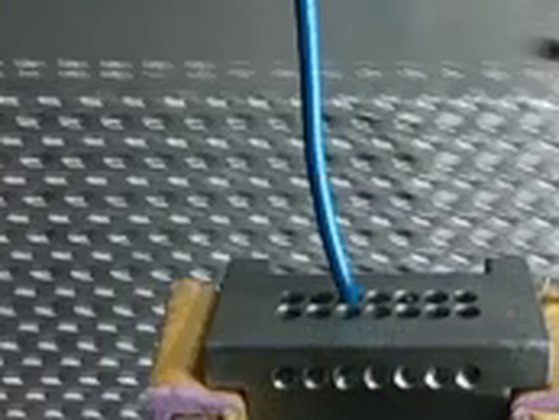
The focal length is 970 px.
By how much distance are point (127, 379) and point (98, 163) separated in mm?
119

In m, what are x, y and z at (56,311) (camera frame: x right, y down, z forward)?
(-0.113, 0.051, 0.511)

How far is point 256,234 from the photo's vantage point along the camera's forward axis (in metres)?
0.486

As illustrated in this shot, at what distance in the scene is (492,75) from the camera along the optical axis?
448mm

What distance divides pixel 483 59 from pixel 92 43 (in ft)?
0.598

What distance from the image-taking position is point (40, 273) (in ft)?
1.651

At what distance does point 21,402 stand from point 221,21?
231 millimetres

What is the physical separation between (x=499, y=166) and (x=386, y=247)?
0.069 metres

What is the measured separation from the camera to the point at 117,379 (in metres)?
0.520

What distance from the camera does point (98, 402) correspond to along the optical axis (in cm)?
52.6

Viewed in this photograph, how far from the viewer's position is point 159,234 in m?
0.491

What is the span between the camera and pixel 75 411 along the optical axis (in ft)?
1.736

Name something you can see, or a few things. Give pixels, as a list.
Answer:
- connector [376, 344]

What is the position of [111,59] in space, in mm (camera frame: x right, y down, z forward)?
(-78, -70, 462)

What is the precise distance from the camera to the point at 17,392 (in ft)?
1.732
